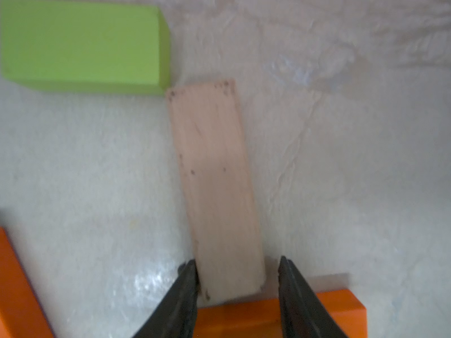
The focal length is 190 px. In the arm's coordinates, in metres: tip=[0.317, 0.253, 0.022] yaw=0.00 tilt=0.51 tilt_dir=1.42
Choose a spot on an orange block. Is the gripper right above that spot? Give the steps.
Orange block: at (246, 319)
Where the gripper would land: (242, 276)
Gap right in the image ≈ 0.002 m
Gap up in the image ≈ -0.018 m
Image right, in the arm's axes = (cos(yaw), sin(yaw)) = (cos(0.00), sin(0.00)) = (1.000, 0.000)
Image up, in the arm's axes = (-sin(yaw), cos(yaw)) = (0.000, 1.000)
Move = gap right × image right + gap up × image up = 0.002 × (1.000, 0.000) + (-0.018) × (0.000, 1.000) = (0.002, -0.018) m
New position = tip + move = (0.317, 0.253) + (0.002, -0.018) = (0.319, 0.235) m
Length of the move = √(0.002² + (-0.018)²) = 0.018 m
Lined up (within 0.02 m)? 0.018 < 0.02, so yes
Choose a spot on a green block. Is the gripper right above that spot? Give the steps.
Green block: at (92, 47)
Where the gripper would land: (242, 276)
Gap right in the image ≈ -0.063 m
Gap up in the image ≈ 0.095 m
Image right, in the arm's axes = (cos(yaw), sin(yaw)) = (cos(0.00), sin(0.00)) = (1.000, 0.000)
Image up, in the arm's axes = (-sin(yaw), cos(yaw)) = (0.000, 1.000)
Move = gap right × image right + gap up × image up = -0.063 × (1.000, 0.000) + 0.095 × (0.000, 1.000) = (-0.063, 0.095) m
New position = tip + move = (0.317, 0.253) + (-0.063, 0.095) = (0.254, 0.348) m
Length of the move = √((-0.063)² + 0.095²) = 0.114 m
Lined up (within 0.02 m)? 0.114 ≥ 0.02, so no
